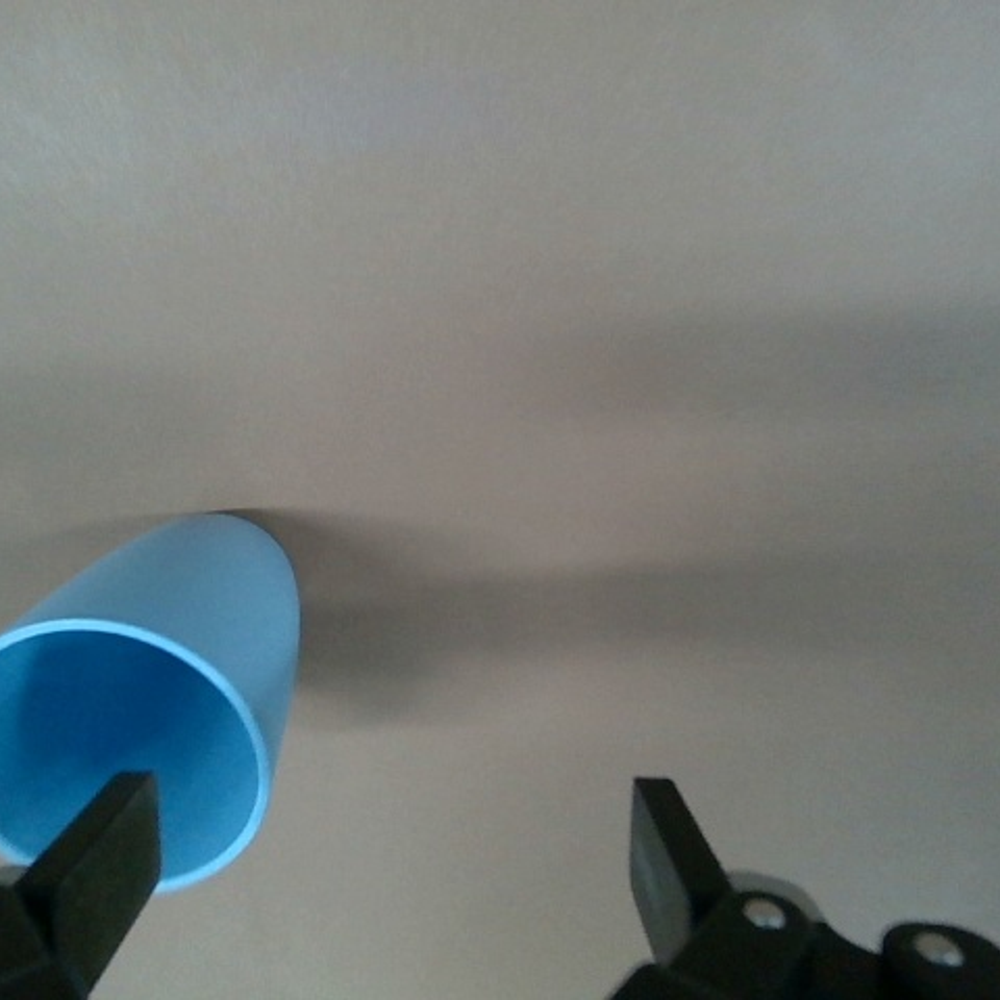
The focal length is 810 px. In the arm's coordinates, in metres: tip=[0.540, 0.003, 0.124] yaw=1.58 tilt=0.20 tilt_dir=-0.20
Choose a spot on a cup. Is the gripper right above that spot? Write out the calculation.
Cup: pixel (155, 665)
Going straight down, the gripper lands at: (435, 561)
Gap right in the picture ≈ -0.093 m
Gap up in the picture ≈ -0.027 m
Picture right, in the arm's axes = (cos(yaw), sin(yaw)) = (cos(1.58), sin(1.58)) = (-0.009, 1.000)
Picture up, in the arm's axes = (-sin(yaw), cos(yaw)) = (-1.000, -0.009)
Move = gap right · picture right + gap up · picture up = -0.093 · (-0.009, 1.000) + (-0.027) · (-1.000, -0.009) = (0.028, -0.093) m
New position = tip + move = (0.540, 0.003) + (0.028, -0.093) = (0.568, -0.090) m
Length of the move = √(0.028² + (-0.093)²) = 0.097 m
Lined up (within 0.02 m)? 0.097 ≥ 0.02, so no
